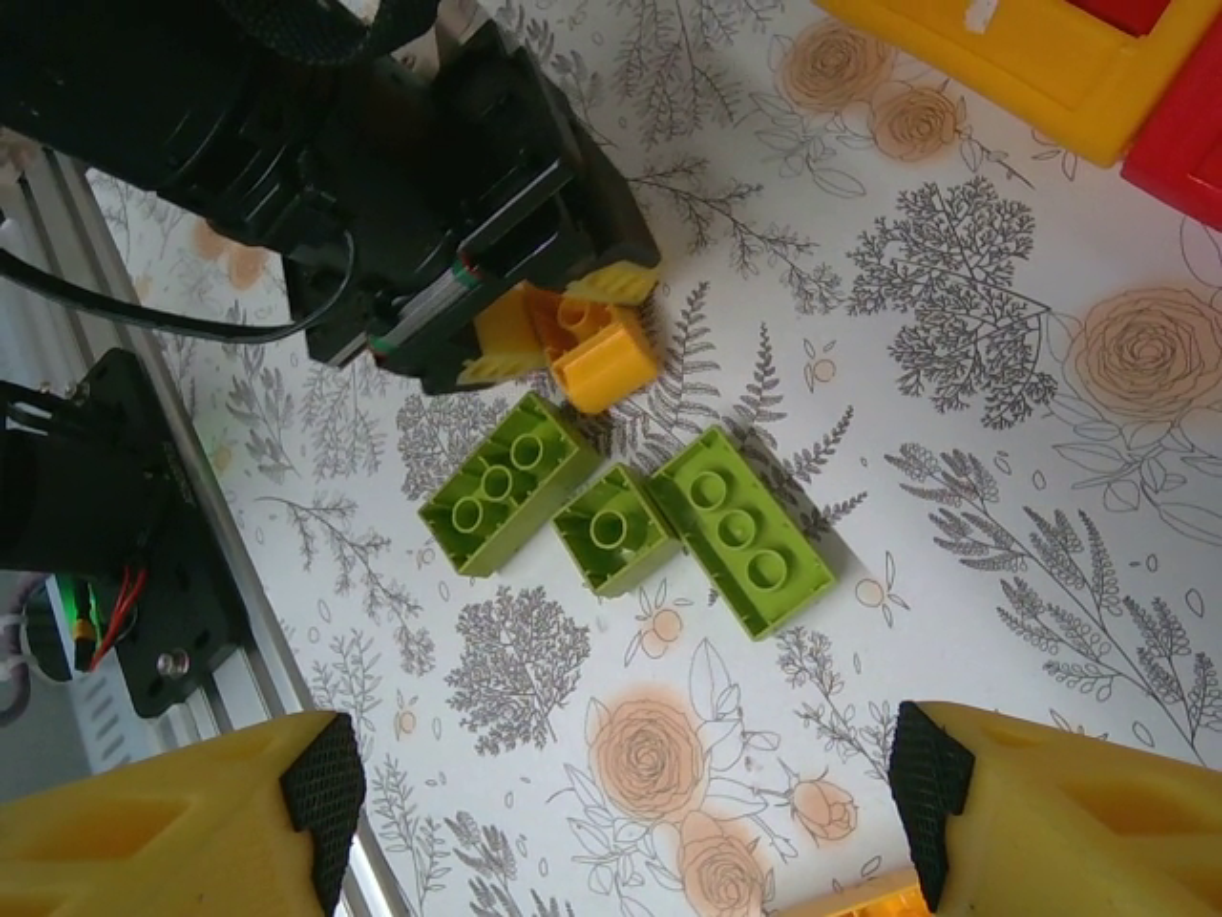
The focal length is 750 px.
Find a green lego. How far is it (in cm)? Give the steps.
Pixel: (520, 476)
Edges: (447, 554), (566, 426)
Apparent span = sqrt((566 - 447)^2 + (554 - 426)^2) = 175 px
Real span ≈ 6.4 cm
Distance = focal length * real span / apparent span = 750 * 6.4 / 175 = 27.4 cm
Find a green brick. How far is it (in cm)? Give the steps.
Pixel: (732, 524)
Edges: (678, 455), (795, 610)
Apparent span = sqrt((795 - 678)^2 + (610 - 455)^2) = 194 px
Real span ≈ 6.3 cm
Distance = focal length * real span / apparent span = 750 * 6.3 / 194 = 24.4 cm
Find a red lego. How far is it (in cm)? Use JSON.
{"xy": [1173, 163], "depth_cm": 18.5}
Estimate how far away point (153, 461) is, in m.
0.369
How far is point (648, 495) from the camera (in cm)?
24.9
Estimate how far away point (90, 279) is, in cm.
45.3
